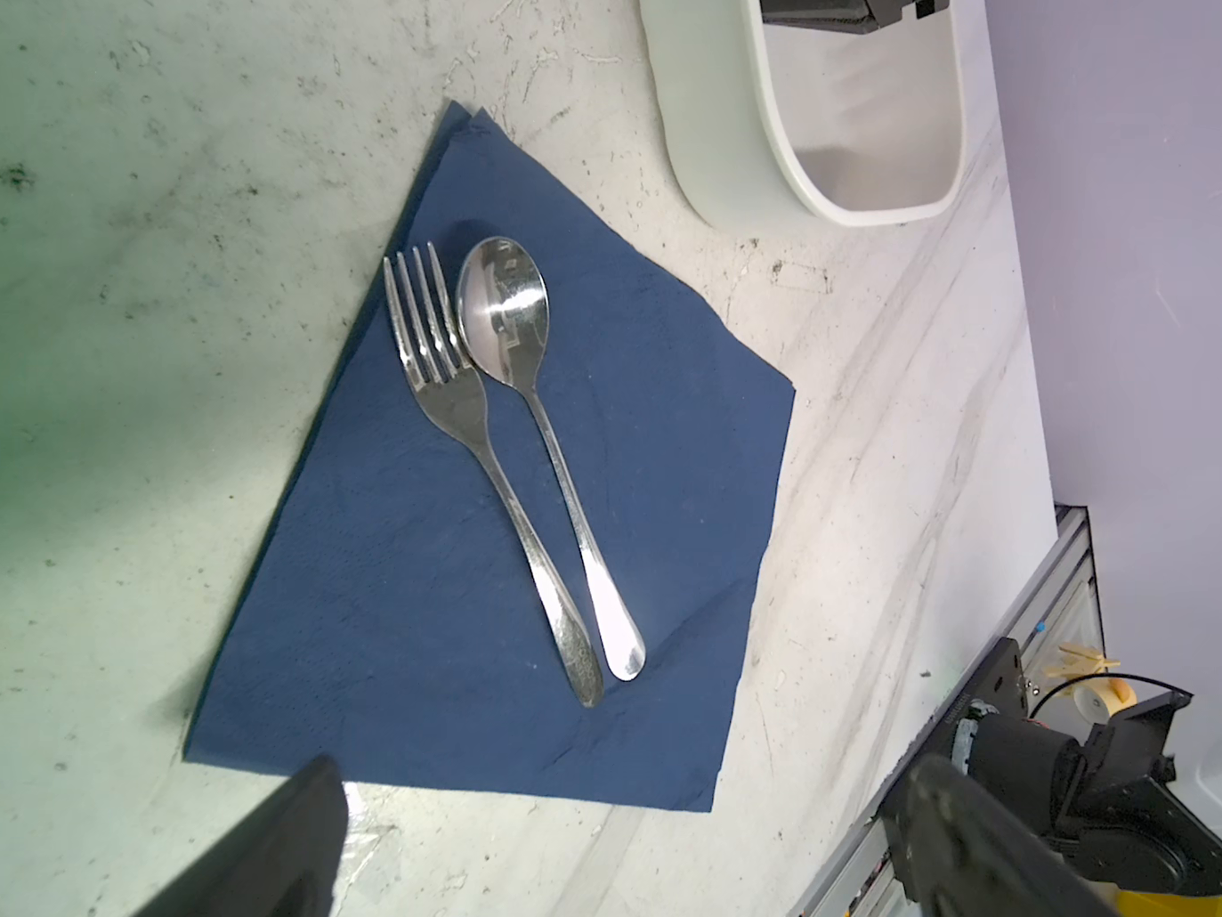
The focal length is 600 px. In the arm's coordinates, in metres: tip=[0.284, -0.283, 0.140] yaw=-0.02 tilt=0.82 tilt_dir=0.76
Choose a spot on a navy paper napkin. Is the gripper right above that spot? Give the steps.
Navy paper napkin: at (386, 661)
Going straight down, the gripper lands at: (397, 651)
Gap right in the picture: about -0.003 m
Gap up in the picture: about -0.003 m
Picture right, in the arm's axes = (cos(yaw), sin(yaw)) = (cos(-0.02), sin(-0.02)) = (1.000, -0.020)
Picture up, in the arm's axes = (-sin(yaw), cos(yaw)) = (0.020, 1.000)
Move = gap right * picture right + gap up * picture up = -0.003 * (1.000, -0.020) + (-0.003) * (0.020, 1.000) = (-0.003, -0.003) m
Goal = tip + move = (0.284, -0.283) + (-0.003, -0.003) = (0.281, -0.286) m
Length of the move = sqrt((-0.003)^2 + (-0.003)^2) = 0.004 m
Lined up (within 0.02 m)? 0.004 < 0.02, so yes
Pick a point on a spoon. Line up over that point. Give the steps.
Spoon: at (505, 301)
Going straight down, the gripper lands at: (397, 651)
Gap right in the picture: about 0.028 m
Gap up in the picture: about 0.106 m
Picture right, in the arm's axes = (cos(yaw), sin(yaw)) = (cos(-0.02), sin(-0.02)) = (1.000, -0.020)
Picture up, in the arm's axes = (-sin(yaw), cos(yaw)) = (0.020, 1.000)
Move = gap right * picture right + gap up * picture up = 0.028 * (1.000, -0.020) + 0.106 * (0.020, 1.000) = (0.030, 0.105) m
Goal = tip + move = (0.284, -0.283) + (0.030, 0.105) = (0.314, -0.178) m
Length of the move = sqrt(0.030^2 + 0.105^2) = 0.109 m
Lined up before the move (within 0.02 m)? 0.109 >= 0.02, so no
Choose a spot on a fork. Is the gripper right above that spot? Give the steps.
Fork: at (446, 383)
Going straight down, the gripper lands at: (397, 651)
Gap right in the picture: about 0.012 m
Gap up in the picture: about 0.080 m
Picture right, in the arm's axes = (cos(yaw), sin(yaw)) = (cos(-0.02), sin(-0.02)) = (1.000, -0.020)
Picture up, in the arm's axes = (-sin(yaw), cos(yaw)) = (0.020, 1.000)
Move = gap right * picture right + gap up * picture up = 0.012 * (1.000, -0.020) + 0.080 * (0.020, 1.000) = (0.014, 0.080) m
Goal = tip + move = (0.284, -0.283) + (0.014, 0.080) = (0.298, -0.203) m
Length of the move = sqrt(0.014^2 + 0.080^2) = 0.081 m
Lined up (within 0.02 m)? 0.081 >= 0.02, so no
